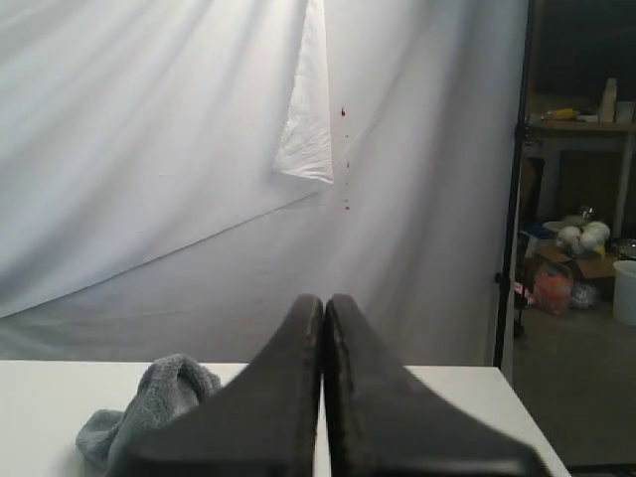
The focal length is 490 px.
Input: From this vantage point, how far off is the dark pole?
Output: 1.33 metres
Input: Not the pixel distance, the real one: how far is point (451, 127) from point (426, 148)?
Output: 0.08 metres
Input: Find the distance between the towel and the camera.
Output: 0.44 metres
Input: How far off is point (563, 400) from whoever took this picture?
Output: 2.01 metres
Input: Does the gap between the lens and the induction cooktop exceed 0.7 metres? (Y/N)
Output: not in view
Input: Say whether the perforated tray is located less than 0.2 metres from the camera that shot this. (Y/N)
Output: not visible
